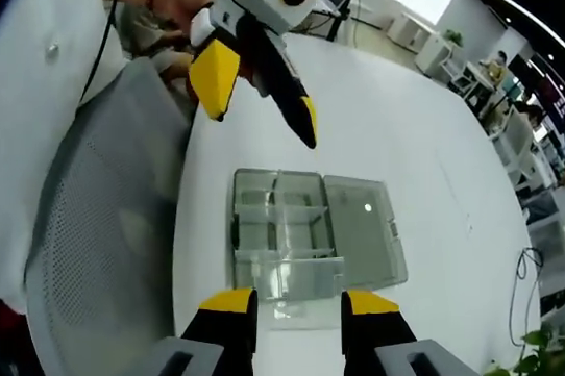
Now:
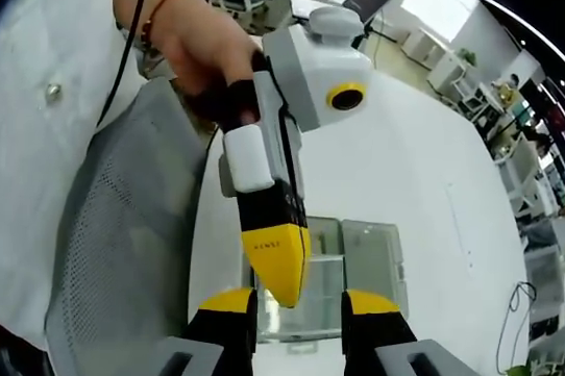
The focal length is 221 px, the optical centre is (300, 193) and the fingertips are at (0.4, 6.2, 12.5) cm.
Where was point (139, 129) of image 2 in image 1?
[123, 102]
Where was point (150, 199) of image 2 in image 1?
[134, 171]
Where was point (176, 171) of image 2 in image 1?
[159, 146]
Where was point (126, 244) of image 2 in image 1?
[110, 213]
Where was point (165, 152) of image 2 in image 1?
[148, 128]
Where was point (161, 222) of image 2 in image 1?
[144, 195]
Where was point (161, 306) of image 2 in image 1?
[144, 280]
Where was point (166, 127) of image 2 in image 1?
[149, 103]
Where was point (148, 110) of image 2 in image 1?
[132, 85]
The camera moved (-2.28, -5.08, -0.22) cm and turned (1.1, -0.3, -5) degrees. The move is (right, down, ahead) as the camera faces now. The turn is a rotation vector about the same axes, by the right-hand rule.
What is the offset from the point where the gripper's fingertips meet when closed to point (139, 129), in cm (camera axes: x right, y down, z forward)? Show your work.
Match in image 1: (123, 102)
Lens distortion: too large to triangulate
Depth by eye ≈ 19.3 cm
Right of the camera ≈ -18.2 cm
Down from the camera ≈ -7.2 cm
Offset = (right, down, depth) − fingertips = (-18.2, -7.2, 19.3) − (0.4, 6.2, 12.5) = (-18.6, -13.4, 6.8) cm
Between the fingers? no
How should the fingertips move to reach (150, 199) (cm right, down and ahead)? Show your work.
Match in image 1: (134, 171)
Lens distortion: too large to triangulate
Depth by eye ≈ 22.5 cm
Right of the camera ≈ -18.3 cm
Down from the camera ≈ 0.8 cm
Offset = (right, down, depth) − fingertips = (-18.3, 0.8, 22.5) − (0.4, 6.2, 12.5) = (-18.7, -5.4, 10.0) cm
Between the fingers? no
